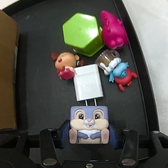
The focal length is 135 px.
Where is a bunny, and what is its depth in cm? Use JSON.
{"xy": [88, 123], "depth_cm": 12.2}
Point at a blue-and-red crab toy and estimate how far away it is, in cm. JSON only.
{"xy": [121, 75], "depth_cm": 16.8}
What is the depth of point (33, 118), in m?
0.19
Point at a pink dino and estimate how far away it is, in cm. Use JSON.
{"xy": [113, 30], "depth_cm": 16.2}
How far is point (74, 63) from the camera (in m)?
0.17
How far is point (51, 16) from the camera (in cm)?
22.0
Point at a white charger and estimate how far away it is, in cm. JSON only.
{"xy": [87, 82], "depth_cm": 17.1}
